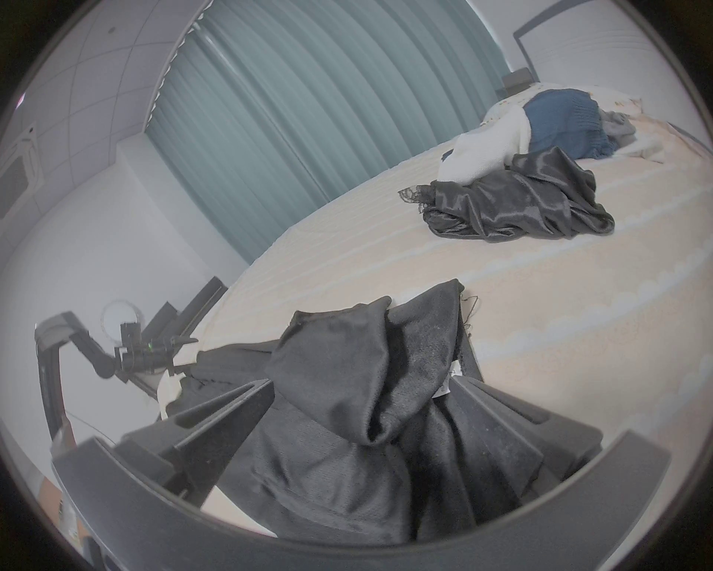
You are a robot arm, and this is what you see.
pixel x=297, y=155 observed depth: 142 centimeters
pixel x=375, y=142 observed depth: 123 centimeters
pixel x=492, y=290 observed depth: 14 centimeters
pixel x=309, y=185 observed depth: 159 centimeters
